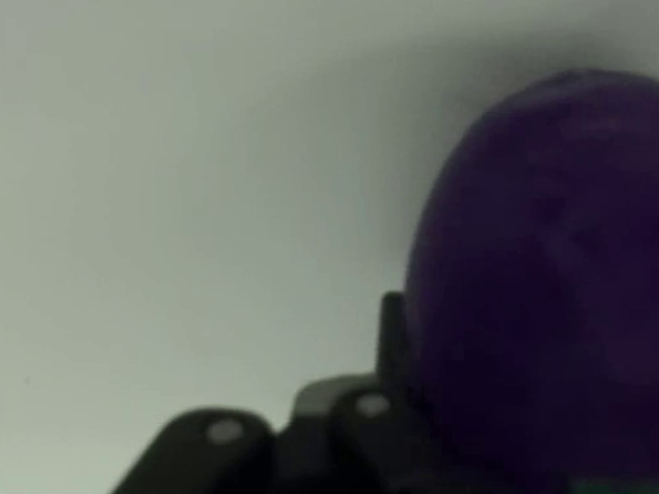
Query: Next, the distance between pixel (199, 0) and the purple plush toy at pixel (623, 277).
Result: 3.8in
Query: Estimate depth: the purple plush toy at pixel (623, 277).
Result: 5.0in
Query: depth from camera for pixel (199, 0)
Result: 7.1in
Query: quick q: pixel (254, 169) under 18in from the cam? True or false?
Result: true
Query: Is the camera more than 4.5in away from pixel (48, 382)? True or false?
Result: true
